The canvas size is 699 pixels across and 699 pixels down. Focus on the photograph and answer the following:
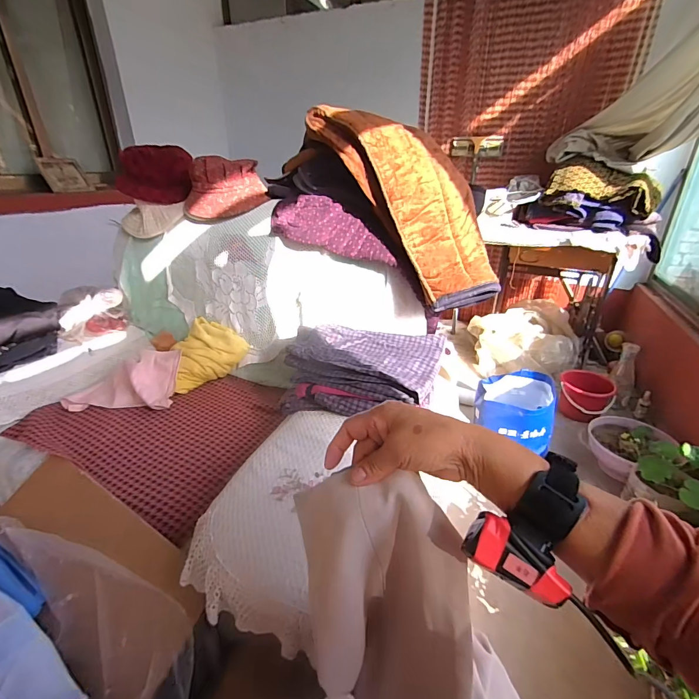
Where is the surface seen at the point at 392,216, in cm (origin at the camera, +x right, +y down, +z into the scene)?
(9.4, -28.8, 79.6)

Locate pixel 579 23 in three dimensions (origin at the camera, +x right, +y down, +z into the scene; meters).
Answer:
(1.272, -1.801, 2.032)

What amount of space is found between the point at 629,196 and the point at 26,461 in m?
2.306

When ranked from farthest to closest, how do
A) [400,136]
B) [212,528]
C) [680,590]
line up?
[400,136]
[212,528]
[680,590]

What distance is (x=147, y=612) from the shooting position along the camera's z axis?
53.2cm

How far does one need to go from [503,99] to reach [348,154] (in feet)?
6.631

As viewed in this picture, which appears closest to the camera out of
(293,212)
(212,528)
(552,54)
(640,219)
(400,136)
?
(212,528)

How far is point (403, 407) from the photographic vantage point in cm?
32.2

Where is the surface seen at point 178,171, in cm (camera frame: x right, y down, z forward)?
(-50.4, -52.6, 108.4)

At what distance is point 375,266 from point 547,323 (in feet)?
5.734

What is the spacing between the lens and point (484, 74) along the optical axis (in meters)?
2.251

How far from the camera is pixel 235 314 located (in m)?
1.087

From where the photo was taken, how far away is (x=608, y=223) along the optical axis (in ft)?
5.681

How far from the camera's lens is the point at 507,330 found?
218.2cm

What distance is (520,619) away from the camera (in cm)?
92.2

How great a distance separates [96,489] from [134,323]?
0.676 m

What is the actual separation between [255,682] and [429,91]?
2.947m

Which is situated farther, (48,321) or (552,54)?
(552,54)

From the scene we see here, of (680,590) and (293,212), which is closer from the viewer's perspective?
(680,590)

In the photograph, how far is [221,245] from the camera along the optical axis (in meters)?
1.036

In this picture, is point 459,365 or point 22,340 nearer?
point 22,340

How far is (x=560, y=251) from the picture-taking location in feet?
6.099

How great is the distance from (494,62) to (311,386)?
8.221ft
